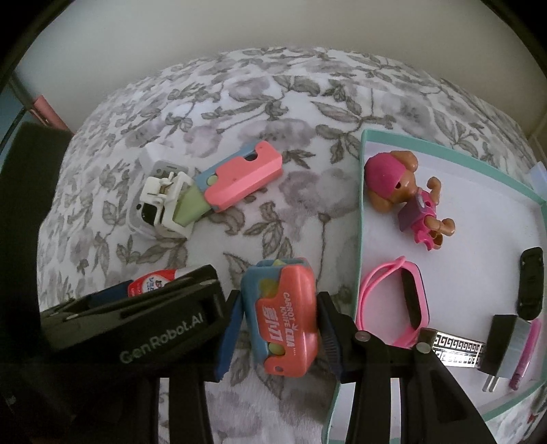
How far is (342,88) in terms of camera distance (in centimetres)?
19.4

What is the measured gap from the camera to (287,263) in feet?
0.362

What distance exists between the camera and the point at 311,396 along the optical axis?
4.55 inches

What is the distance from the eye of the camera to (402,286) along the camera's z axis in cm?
12.7

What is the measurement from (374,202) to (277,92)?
191 mm

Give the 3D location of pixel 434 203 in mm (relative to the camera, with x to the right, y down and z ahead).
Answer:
(111, -26, 117)

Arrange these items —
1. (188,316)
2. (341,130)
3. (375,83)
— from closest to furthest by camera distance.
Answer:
1. (188,316)
2. (341,130)
3. (375,83)

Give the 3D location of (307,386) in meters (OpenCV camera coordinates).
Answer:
(0.021, 0.100, 0.119)

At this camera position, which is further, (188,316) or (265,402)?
(265,402)

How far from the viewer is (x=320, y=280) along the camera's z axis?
143 millimetres

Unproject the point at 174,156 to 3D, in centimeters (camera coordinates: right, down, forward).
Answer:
(-11.0, -9.0, 19.4)

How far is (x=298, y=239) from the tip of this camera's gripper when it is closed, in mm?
48

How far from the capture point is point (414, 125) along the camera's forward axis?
0.174 m

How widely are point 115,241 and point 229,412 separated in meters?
0.208

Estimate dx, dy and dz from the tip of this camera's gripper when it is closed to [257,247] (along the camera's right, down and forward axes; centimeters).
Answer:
(-1.6, -3.1, 2.9)

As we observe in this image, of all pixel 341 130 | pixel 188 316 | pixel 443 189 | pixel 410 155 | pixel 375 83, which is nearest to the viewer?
pixel 188 316

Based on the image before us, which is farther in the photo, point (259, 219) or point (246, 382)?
point (259, 219)

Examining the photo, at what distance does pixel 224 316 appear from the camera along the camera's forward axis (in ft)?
0.267

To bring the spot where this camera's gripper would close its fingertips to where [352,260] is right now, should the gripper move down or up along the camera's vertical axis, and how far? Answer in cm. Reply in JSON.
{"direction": "up", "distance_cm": 2.3}

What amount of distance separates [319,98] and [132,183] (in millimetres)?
252

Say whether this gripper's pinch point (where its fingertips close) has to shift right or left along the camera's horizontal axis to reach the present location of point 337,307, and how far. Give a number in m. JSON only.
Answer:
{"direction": "right", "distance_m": 0.040}

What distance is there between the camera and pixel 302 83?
0.674 feet

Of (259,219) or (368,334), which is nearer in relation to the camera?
(368,334)

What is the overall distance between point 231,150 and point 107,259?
18.4 centimetres

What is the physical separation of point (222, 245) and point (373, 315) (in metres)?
0.124

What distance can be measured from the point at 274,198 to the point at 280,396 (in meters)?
0.152

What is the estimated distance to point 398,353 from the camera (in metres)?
0.065
